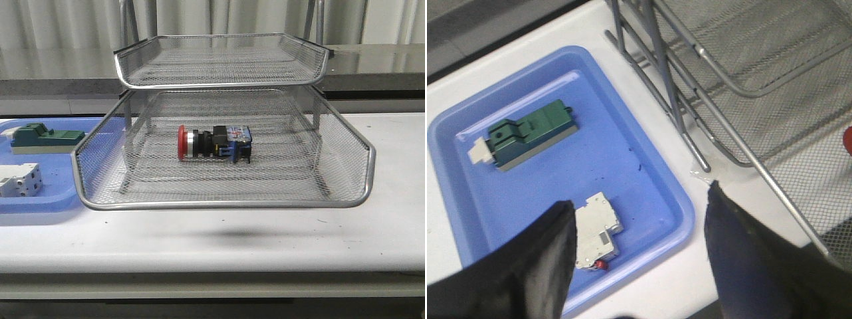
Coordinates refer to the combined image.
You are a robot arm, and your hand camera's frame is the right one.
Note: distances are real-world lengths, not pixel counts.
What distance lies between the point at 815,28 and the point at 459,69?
55.6 centimetres

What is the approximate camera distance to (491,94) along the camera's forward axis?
474 mm

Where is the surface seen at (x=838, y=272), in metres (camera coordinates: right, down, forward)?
(0.042, 0.027, 0.069)

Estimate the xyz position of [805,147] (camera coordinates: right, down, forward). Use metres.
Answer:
(0.200, 0.004, 0.398)

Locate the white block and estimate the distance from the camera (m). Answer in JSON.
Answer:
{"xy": [596, 229], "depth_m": 0.358}

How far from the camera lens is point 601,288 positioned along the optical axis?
13.54 inches

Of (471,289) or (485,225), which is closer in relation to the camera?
(471,289)

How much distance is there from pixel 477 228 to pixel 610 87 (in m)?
0.247

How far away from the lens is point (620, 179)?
417mm

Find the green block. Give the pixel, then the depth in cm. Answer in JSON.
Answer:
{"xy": [527, 132], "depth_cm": 43.1}

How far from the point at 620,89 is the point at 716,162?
0.176 meters

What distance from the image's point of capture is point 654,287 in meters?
0.360

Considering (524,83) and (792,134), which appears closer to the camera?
(792,134)

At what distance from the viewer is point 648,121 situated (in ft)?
1.486

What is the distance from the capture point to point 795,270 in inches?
2.73

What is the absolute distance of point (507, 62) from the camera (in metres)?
0.537

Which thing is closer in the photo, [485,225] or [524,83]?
[485,225]

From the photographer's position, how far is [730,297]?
0.098 metres

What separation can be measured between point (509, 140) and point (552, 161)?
0.203ft
